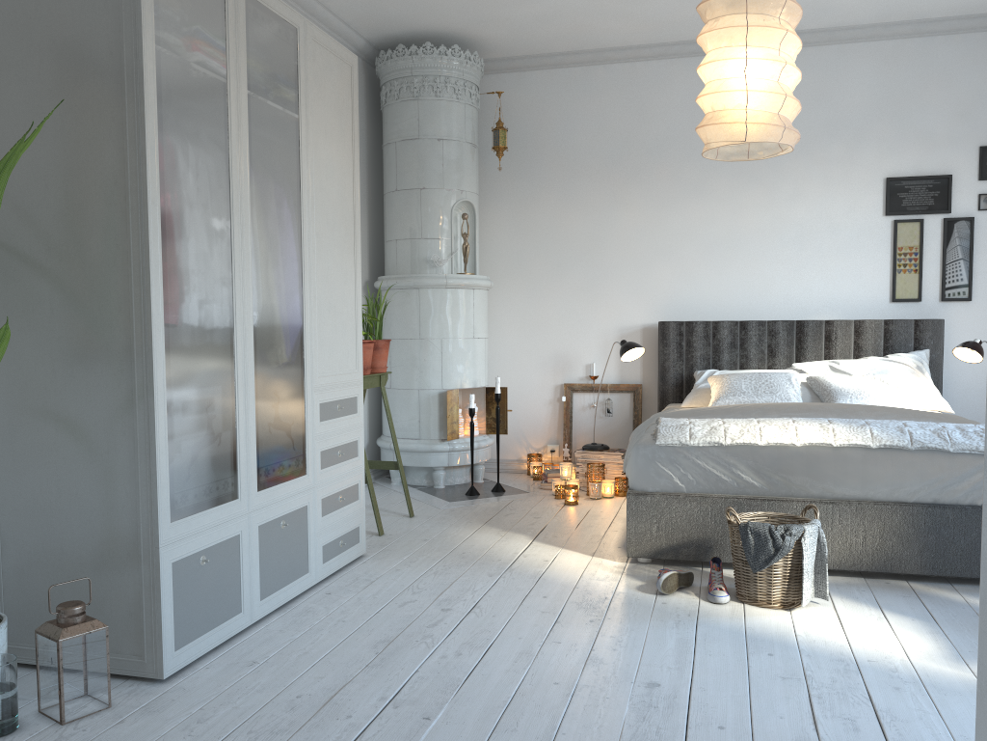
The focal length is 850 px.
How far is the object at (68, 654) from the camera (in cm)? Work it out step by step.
Edge pixels: (69, 600), (75, 719)
Actual size ~ 31.8 cm
Size in pixels = sqrt((75 - 69)**2 + (719 - 600)**2) = 119 px
Distance = focal length * actual size / size in pixels = 850 * 31.8 / 119 = 227.1 cm
